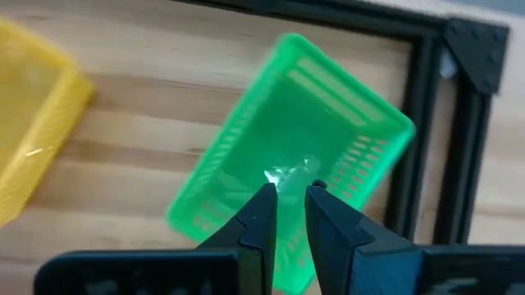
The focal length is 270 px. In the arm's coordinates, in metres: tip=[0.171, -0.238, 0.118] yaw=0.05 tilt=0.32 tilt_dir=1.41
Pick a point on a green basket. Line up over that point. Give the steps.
Green basket: at (312, 129)
Where the gripper would land: (270, 162)
Offset right in the image ~ 0.037 m
Offset up in the image ~ 0.028 m
Image right, in the arm's axes = (cos(yaw), sin(yaw)) = (cos(0.05), sin(0.05)) = (0.999, 0.050)
Image up, in the arm's axes = (-sin(yaw), cos(yaw)) = (-0.050, 0.999)
Move = offset right * image right + offset up * image up = 0.037 * (0.999, 0.050) + 0.028 * (-0.050, 0.999) = (0.036, 0.030) m
Target = tip + move = (0.171, -0.238) + (0.036, 0.030) = (0.207, -0.208) m
Distance to move = sqrt(0.036**2 + 0.030**2) = 0.047 m
Lined up already (within 0.02 m)? 0.047 >= 0.02, so no
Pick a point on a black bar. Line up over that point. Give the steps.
Black bar: at (472, 103)
Where the gripper would land: (270, 162)
Offset right in the image ~ 0.179 m
Offset up in the image ~ 0.053 m
Image right, in the arm's axes = (cos(yaw), sin(yaw)) = (cos(0.05), sin(0.05)) = (0.999, 0.050)
Image up, in the arm's axes = (-sin(yaw), cos(yaw)) = (-0.050, 0.999)
Move = offset right * image right + offset up * image up = 0.179 * (0.999, 0.050) + 0.053 * (-0.050, 0.999) = (0.176, 0.062) m
Target = tip + move = (0.171, -0.238) + (0.176, 0.062) = (0.347, -0.176) m
Distance to move = sqrt(0.176**2 + 0.062**2) = 0.187 m
Lined up already (within 0.02 m)? 0.187 >= 0.02, so no
